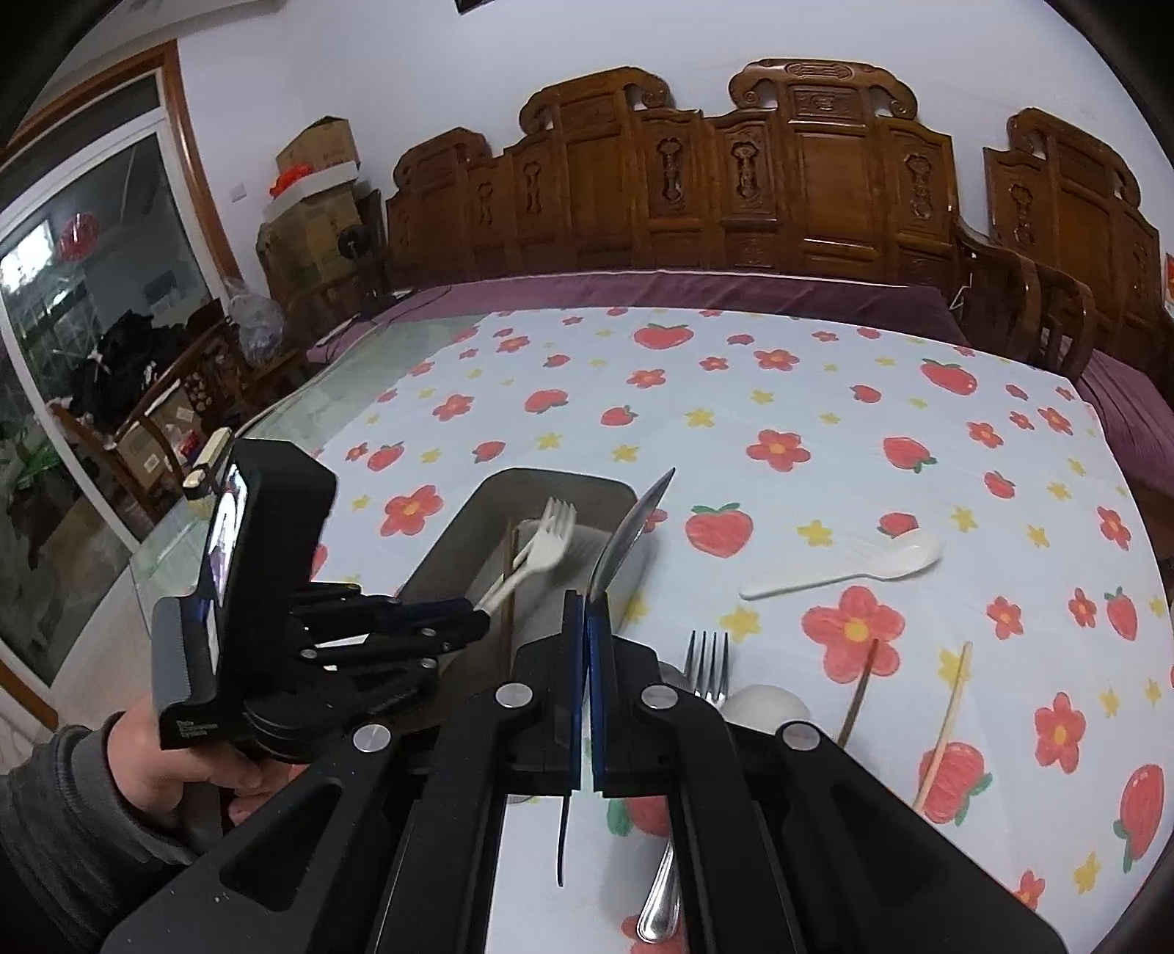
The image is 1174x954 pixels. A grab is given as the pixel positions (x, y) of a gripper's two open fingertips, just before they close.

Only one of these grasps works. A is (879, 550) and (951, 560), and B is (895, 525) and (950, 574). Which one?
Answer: B

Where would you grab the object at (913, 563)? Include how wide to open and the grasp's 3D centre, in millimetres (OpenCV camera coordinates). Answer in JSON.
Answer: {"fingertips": [[897, 530], [927, 585]], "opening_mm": 51, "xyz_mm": [229, 43, 254]}

